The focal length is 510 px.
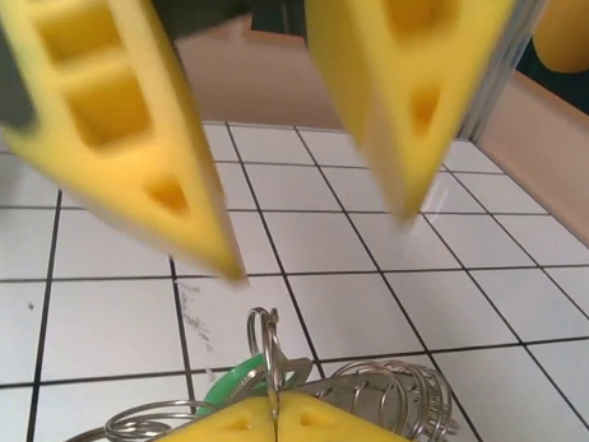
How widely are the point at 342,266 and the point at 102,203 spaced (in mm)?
427

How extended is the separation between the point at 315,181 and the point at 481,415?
12.82 inches

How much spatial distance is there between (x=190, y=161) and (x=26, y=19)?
0.031 m

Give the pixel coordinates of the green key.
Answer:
[228,377]

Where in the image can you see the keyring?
(394, 394)

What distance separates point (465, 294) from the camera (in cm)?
49.9

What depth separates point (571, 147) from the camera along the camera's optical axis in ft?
2.320

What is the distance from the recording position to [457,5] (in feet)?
0.251

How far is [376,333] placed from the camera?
0.427 metres

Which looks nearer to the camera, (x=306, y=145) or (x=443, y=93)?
(x=443, y=93)

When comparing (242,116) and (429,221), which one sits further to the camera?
(242,116)

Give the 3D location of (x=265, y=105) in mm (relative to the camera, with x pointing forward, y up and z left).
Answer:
(739, 168, 43)

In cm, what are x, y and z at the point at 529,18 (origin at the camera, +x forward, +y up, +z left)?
(76.8, 29.8, -34.6)

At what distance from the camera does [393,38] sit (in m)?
0.076

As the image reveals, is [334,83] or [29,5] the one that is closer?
[29,5]

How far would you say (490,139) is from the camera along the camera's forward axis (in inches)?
33.48

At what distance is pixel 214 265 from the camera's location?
0.074 m

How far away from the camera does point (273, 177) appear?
0.602 metres

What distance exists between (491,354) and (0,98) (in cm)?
44.4
